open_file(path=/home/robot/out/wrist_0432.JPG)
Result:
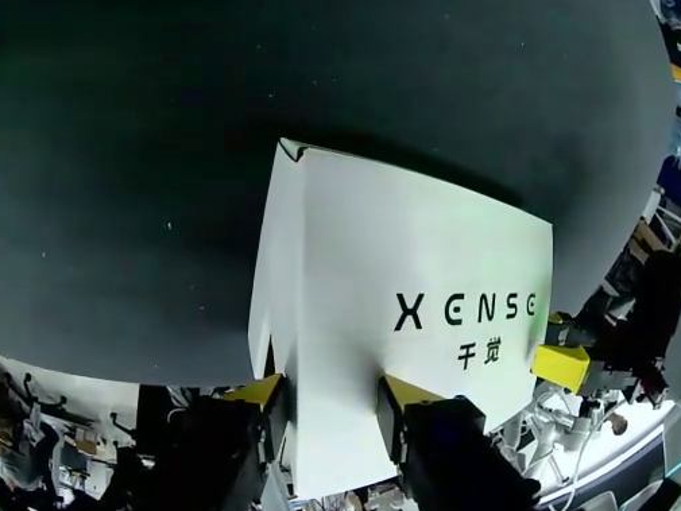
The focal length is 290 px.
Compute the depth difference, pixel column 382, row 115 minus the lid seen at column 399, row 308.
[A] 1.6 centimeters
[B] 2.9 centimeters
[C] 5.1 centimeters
[B] 2.9 centimeters
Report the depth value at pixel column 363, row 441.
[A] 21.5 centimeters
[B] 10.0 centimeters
[B] 10.0 centimeters
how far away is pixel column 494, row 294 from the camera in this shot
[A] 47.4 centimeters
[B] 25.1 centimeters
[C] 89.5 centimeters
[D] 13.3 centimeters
[D] 13.3 centimeters
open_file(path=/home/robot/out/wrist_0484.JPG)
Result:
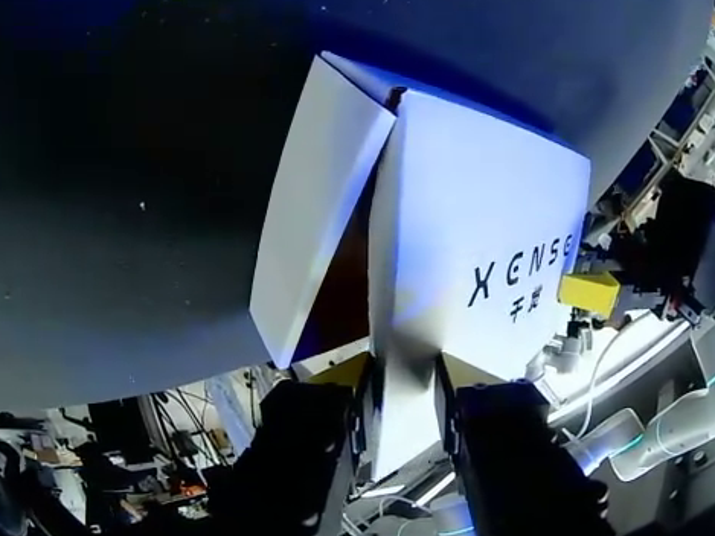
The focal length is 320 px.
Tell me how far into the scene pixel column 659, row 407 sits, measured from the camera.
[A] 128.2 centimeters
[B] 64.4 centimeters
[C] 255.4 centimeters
[C] 255.4 centimeters
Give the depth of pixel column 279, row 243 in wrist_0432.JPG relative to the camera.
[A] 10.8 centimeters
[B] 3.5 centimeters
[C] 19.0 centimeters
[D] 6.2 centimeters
[A] 10.8 centimeters
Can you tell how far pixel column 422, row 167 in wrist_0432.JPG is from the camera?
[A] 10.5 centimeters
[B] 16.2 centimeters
[B] 16.2 centimeters
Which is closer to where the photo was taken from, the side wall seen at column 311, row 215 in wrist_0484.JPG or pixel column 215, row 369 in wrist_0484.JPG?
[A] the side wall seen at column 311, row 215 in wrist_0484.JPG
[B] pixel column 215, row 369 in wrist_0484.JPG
[A] the side wall seen at column 311, row 215 in wrist_0484.JPG
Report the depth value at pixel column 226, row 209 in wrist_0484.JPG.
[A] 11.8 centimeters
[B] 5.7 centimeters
[A] 11.8 centimeters
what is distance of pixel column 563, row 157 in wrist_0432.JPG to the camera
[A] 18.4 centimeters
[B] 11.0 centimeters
[A] 18.4 centimeters
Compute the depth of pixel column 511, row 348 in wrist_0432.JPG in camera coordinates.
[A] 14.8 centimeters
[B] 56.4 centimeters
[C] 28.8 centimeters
[A] 14.8 centimeters
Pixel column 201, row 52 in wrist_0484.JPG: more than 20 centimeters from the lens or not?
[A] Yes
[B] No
[B] No
